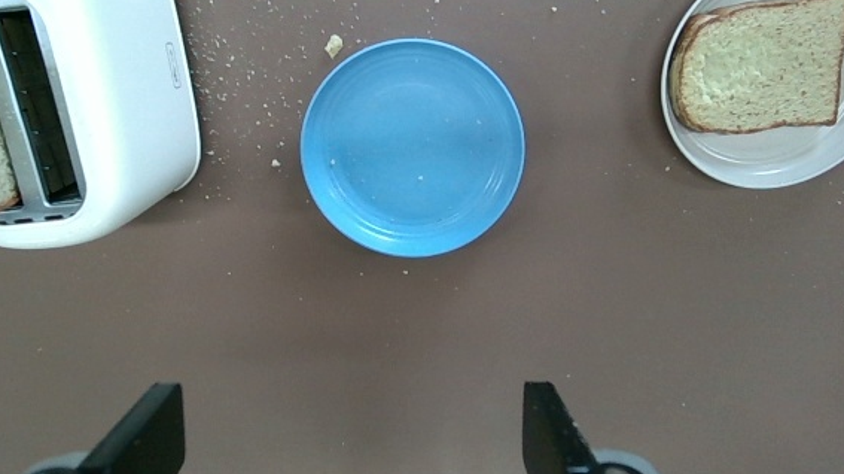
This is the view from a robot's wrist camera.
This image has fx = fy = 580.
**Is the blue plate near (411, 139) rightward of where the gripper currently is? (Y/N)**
Y

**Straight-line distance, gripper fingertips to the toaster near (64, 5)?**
319 mm

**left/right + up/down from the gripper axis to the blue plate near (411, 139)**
right 27 mm and up 64 mm

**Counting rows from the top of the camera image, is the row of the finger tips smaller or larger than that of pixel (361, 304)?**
larger

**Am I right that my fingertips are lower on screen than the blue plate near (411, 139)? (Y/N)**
Y

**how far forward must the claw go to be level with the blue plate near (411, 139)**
369 mm

